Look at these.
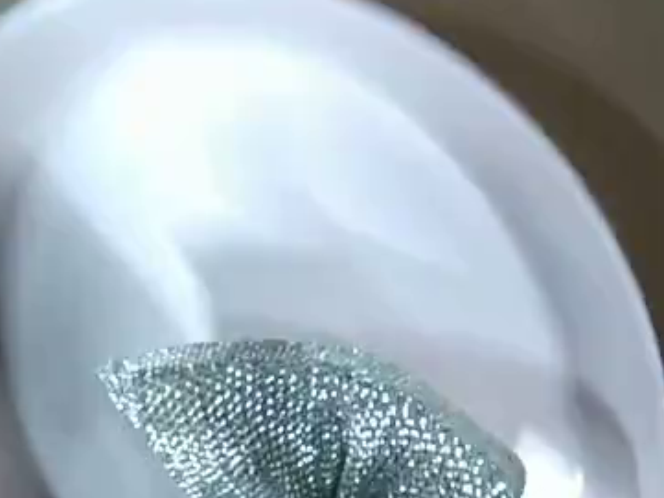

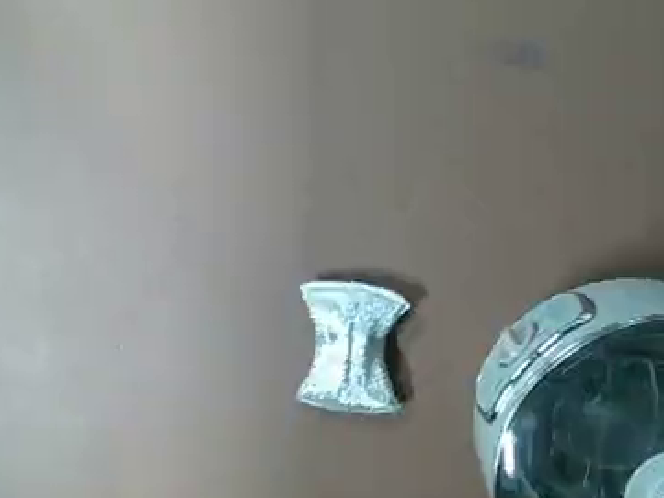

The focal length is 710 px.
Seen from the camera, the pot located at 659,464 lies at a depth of 44.1 centimetres.
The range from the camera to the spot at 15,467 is 68.8 centimetres.
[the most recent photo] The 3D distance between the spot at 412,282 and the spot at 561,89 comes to 20.0 centimetres.
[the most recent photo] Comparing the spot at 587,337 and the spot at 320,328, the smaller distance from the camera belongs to the spot at 587,337.
